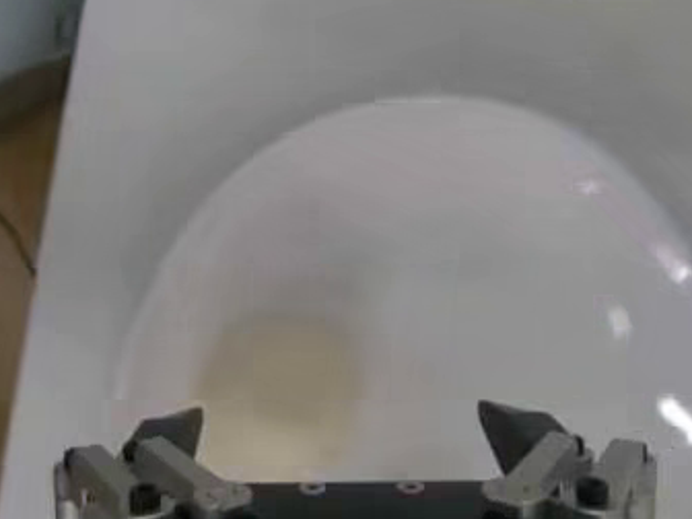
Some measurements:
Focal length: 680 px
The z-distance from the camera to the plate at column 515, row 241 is 36.2 centimetres.
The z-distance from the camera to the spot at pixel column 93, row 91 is 31.7 centimetres.
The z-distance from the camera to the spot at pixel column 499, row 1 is 36.0 centimetres.
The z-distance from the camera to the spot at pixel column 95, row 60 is 31.7 centimetres.
